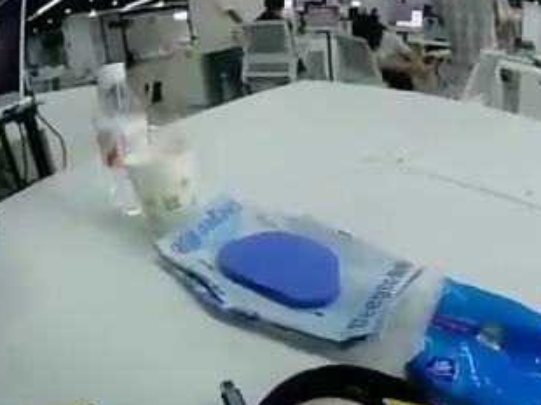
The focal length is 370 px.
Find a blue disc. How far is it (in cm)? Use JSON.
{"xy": [288, 267], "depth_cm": 29.6}
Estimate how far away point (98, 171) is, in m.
0.59
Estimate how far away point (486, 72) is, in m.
1.68
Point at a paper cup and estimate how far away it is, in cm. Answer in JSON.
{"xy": [161, 170], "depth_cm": 33.8}
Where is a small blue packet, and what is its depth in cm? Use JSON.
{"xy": [517, 363], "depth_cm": 16.9}
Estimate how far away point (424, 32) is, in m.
2.39
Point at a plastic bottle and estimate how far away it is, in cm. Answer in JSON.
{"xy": [117, 119], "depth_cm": 36.6}
